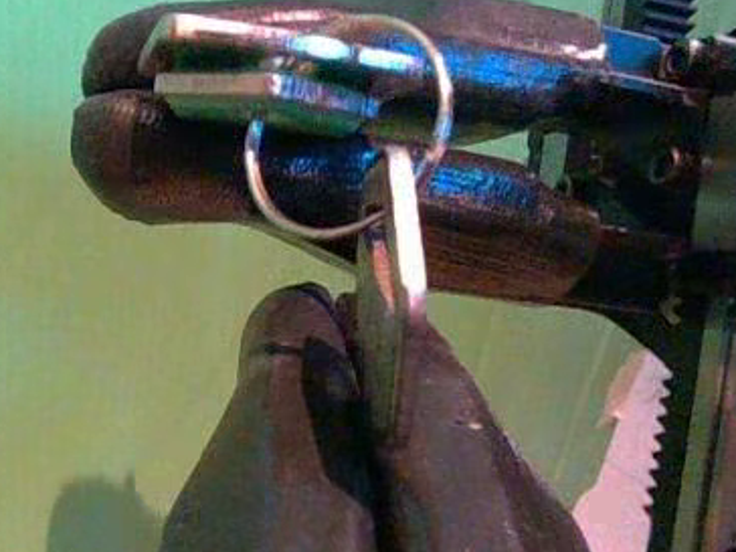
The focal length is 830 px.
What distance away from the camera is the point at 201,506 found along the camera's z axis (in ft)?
0.219

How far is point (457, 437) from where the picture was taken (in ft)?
0.223

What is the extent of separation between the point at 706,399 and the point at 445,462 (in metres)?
0.053

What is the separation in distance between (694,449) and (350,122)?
64 millimetres

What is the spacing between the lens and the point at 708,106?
103 mm

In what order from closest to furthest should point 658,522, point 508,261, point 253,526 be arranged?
1. point 253,526
2. point 508,261
3. point 658,522

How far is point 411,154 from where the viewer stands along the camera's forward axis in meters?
0.079

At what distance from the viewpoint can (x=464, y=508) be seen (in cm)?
6.3

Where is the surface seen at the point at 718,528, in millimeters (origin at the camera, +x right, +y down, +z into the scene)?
(42, 31, 106)

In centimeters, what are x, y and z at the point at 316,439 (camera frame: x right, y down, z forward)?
(-0.4, 1.3, 6.8)

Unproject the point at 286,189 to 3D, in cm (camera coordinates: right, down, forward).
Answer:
(-0.8, -0.8, 7.6)

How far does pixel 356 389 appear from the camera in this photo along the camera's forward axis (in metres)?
0.078

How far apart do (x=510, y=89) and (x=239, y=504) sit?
0.048 meters

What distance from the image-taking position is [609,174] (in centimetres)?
11.0

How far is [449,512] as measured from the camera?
0.062 m

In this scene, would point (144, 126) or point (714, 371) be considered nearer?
point (144, 126)

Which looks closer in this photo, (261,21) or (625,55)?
(261,21)

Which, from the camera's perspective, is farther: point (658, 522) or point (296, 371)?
point (658, 522)

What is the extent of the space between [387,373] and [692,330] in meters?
0.052

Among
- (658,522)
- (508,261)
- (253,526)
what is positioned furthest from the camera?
(658,522)

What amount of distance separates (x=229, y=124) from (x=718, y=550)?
3.12 inches

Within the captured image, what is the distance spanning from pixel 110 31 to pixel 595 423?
442 millimetres

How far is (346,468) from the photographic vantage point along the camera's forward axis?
0.220 ft
